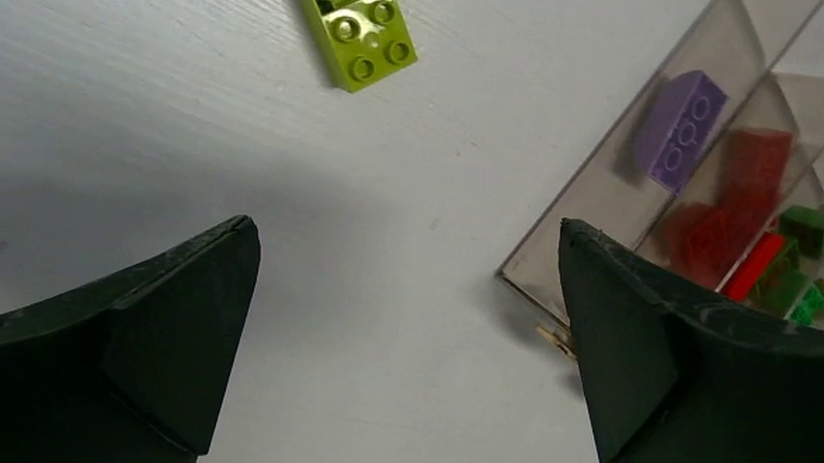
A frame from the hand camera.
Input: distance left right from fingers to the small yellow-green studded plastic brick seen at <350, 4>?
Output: left 24 mm
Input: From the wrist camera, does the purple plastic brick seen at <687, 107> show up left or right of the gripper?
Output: right
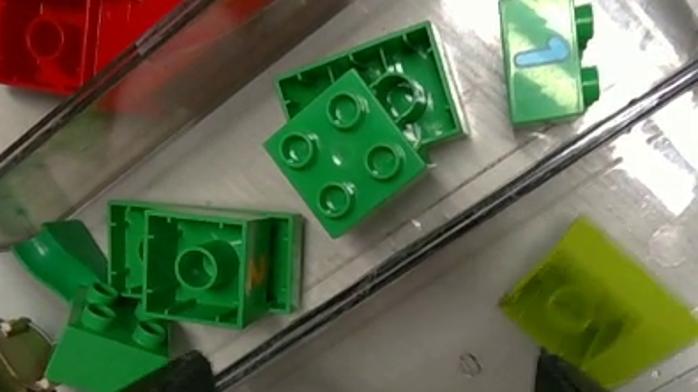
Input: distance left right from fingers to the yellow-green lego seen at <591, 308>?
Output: right 61 mm
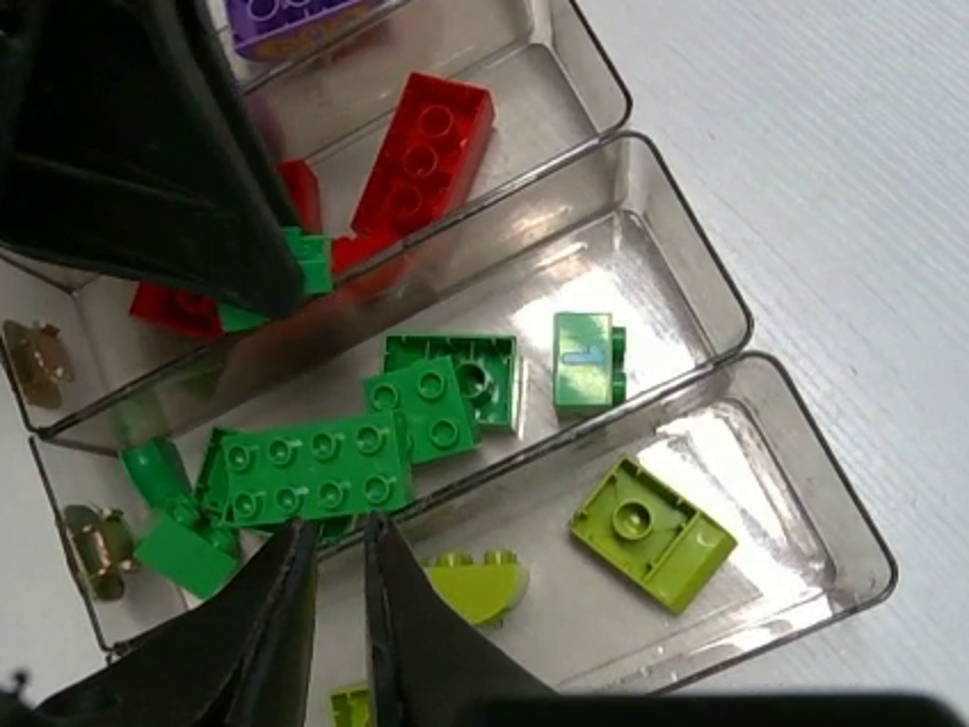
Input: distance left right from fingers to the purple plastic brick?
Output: left 29 mm
